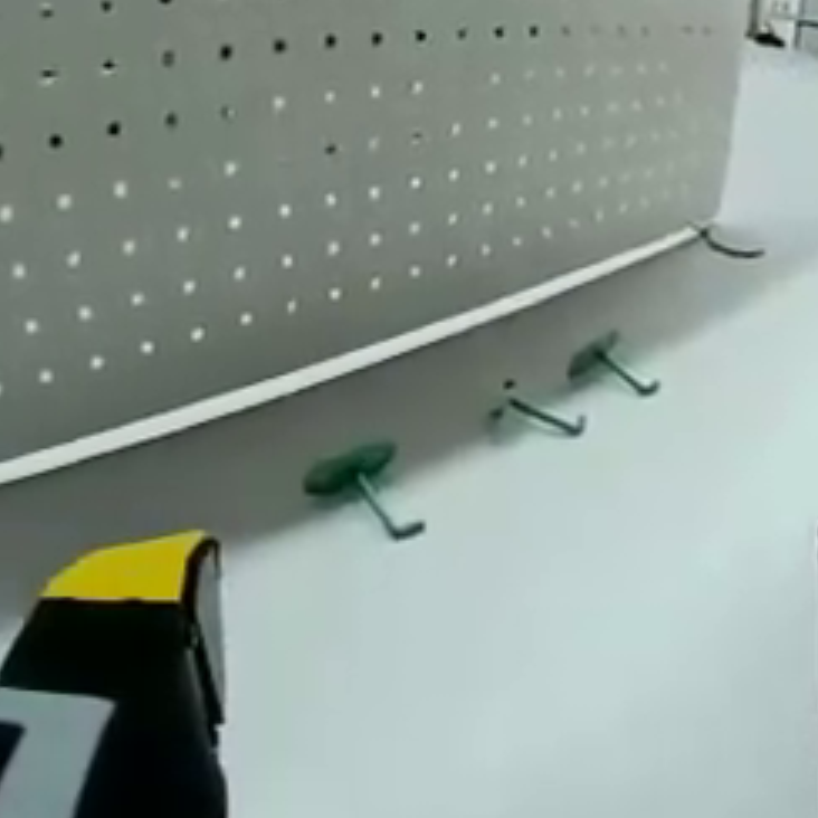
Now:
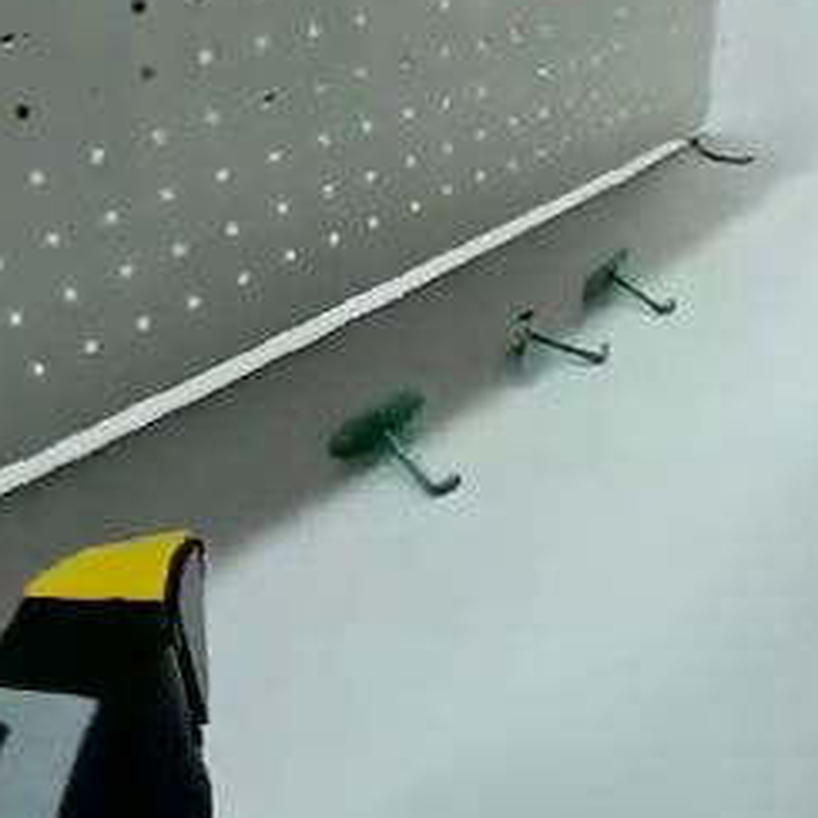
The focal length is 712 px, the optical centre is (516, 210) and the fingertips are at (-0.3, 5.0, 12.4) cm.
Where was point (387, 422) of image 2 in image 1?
[361, 468]
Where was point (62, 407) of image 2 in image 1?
[62, 414]
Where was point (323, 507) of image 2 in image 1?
[294, 539]
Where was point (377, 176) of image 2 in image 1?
[382, 239]
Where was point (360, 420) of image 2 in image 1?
[335, 463]
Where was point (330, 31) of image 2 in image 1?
[346, 99]
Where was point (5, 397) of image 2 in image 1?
[12, 395]
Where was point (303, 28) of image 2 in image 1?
[320, 93]
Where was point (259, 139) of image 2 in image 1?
[272, 192]
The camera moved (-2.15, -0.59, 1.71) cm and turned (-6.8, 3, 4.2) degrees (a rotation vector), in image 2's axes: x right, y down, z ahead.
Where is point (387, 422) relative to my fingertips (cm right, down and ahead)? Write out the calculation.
In image 1: (361, 468)
Lens distortion: noticeable, but triangulation still works here
Corrected for the turn = (361, 468) rotated by (6.8, -3, -4.2) degrees = (344, 390)
Shift in x = 344 - 387 = -43 px
Pixels from centre = 344 - 516 = -172 px
Depth = (focal length · move right - pixels from centre · move ahead) / shift = (712 · (-2.15) - (-172) · 1.71) / (-43) = (-1530.8 - (-294.12)) / (-43) = -1236.68 / (-43) = 28.8 cm
Right of the camera ≈ -5.5 cm
Down from the camera ≈ 9.0 cm
Offset = (right, down, depth) - fingertips = (-5.5, 9.0, 28.8) - (-0.3, 5.0, 12.4) = (-5.2, 4.0, 16.4) cm
Between the fingers? no
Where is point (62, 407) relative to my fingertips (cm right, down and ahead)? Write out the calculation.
In image 1: (62, 414)
Lens distortion: too large to triangulate
Depth by eye ≈ 25.0 cm
Right of the camera ≈ -19.4 cm
Down from the camera ≈ 8.4 cm
Offset = (right, down, depth) - fingertips = (-19.4, 8.4, 25.0) - (-0.3, 5.0, 12.4) = (-19.1, 3.4, 12.6) cm
Between the fingers? no
